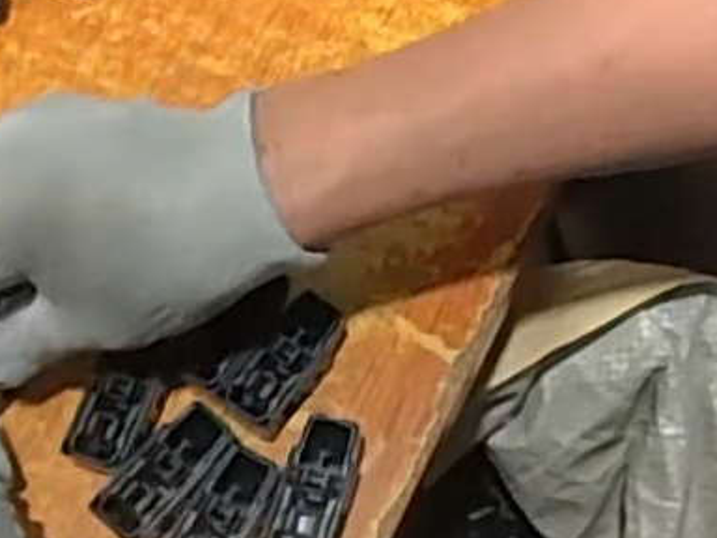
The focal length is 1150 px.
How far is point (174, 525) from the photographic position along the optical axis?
1.244 ft

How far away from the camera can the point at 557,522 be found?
572 mm

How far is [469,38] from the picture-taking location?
353mm

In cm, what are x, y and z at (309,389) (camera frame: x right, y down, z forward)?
(-1.7, 4.2, 40.9)

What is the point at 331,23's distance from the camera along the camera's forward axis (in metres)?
0.482

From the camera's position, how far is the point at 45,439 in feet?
1.358

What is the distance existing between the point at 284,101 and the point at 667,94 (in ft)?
0.379

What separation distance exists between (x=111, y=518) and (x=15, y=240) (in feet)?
0.335

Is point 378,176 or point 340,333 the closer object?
point 378,176

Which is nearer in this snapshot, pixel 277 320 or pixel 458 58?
pixel 458 58

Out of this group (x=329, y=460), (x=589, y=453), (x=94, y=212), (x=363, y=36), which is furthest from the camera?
(x=589, y=453)

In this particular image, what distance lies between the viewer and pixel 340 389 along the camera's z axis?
41.8 cm

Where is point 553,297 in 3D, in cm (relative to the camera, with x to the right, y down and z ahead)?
(8.7, 1.3, 50.7)

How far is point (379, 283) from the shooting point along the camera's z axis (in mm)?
435

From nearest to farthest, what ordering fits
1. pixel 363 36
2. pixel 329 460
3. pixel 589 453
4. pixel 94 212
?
1. pixel 94 212
2. pixel 329 460
3. pixel 363 36
4. pixel 589 453

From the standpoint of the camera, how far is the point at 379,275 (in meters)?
0.436

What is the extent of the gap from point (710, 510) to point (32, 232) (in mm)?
351

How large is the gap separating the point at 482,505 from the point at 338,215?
1.028 feet

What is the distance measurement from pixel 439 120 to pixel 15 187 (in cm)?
12.2

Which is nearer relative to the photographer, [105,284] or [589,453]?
[105,284]

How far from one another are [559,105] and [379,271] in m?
0.120

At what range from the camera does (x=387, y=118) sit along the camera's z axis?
1.117 feet

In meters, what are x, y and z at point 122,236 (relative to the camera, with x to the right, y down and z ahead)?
(-0.068, -0.009, 0.337)
